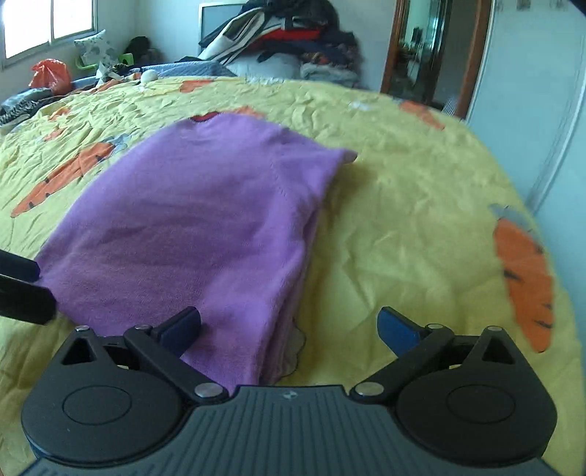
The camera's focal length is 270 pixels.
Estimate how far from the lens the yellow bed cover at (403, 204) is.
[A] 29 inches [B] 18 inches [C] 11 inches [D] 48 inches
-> [C] 11 inches
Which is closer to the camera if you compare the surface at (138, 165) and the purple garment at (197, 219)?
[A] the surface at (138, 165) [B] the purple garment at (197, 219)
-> [B] the purple garment at (197, 219)
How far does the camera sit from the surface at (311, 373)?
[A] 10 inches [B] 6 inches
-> [B] 6 inches
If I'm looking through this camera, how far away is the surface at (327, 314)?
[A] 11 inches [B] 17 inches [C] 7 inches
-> [C] 7 inches
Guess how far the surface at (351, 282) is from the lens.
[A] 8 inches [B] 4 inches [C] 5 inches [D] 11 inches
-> [A] 8 inches
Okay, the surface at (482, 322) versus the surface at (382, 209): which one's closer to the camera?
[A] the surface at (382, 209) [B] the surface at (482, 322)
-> [B] the surface at (482, 322)
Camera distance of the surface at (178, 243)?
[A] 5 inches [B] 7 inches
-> [B] 7 inches
